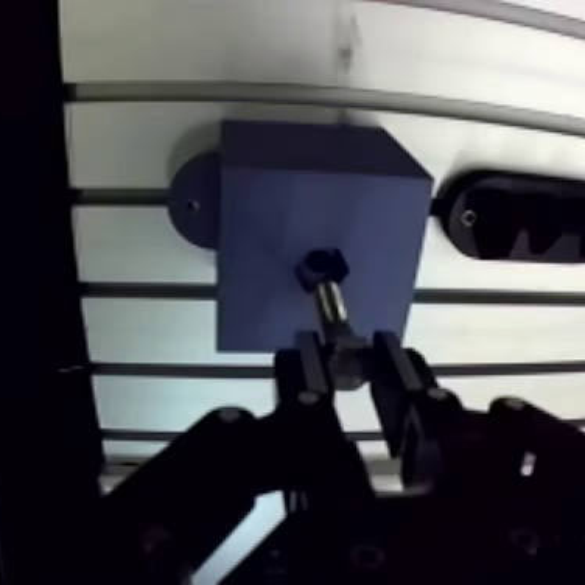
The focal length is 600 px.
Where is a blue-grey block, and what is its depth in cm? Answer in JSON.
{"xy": [325, 187], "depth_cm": 19.9}
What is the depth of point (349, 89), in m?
0.255
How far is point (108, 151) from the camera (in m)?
0.260
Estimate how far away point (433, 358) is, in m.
0.327
